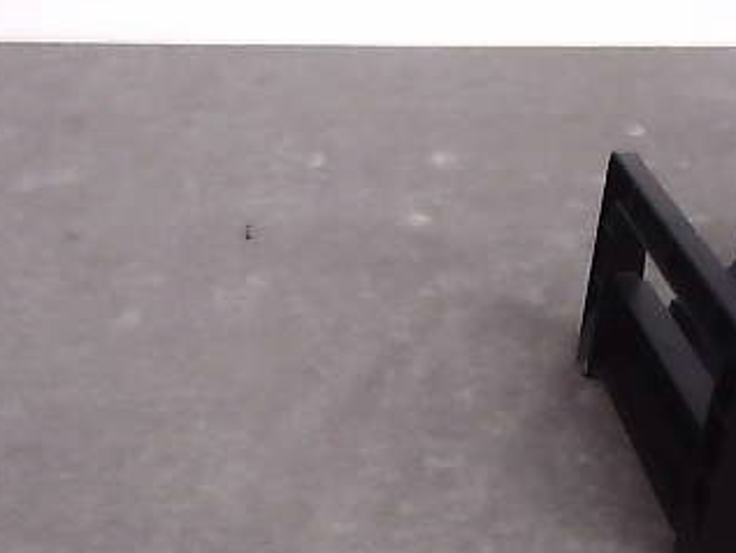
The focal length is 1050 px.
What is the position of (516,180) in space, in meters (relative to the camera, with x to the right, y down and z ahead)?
(0.074, -0.047, 0.529)

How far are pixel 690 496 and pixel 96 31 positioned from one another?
0.563m

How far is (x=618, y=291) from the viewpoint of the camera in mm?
349

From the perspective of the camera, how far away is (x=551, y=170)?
53.9 cm

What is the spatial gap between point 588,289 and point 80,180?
0.270 metres

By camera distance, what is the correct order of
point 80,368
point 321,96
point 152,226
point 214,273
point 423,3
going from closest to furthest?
point 80,368, point 214,273, point 152,226, point 321,96, point 423,3

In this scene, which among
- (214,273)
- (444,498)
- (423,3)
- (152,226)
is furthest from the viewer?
(423,3)

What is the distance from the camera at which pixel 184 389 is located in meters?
0.364

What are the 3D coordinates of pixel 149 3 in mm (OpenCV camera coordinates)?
(-143, -177, 712)

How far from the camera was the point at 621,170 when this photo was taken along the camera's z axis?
338 millimetres

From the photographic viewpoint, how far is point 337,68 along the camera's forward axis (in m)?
0.681

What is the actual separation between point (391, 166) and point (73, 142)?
16.9 centimetres

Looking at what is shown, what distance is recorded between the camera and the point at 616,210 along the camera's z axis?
0.346 m

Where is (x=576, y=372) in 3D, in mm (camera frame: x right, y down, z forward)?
(75, 35, 376)

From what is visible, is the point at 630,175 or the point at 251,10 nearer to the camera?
the point at 630,175

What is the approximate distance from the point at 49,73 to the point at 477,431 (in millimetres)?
433

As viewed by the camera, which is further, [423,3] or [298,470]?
[423,3]

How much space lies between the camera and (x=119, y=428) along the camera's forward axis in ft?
1.129

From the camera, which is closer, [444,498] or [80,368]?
[444,498]

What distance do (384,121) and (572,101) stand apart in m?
0.116

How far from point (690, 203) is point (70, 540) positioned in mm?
334

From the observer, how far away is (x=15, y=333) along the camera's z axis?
0.396 m

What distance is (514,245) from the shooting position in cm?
46.5
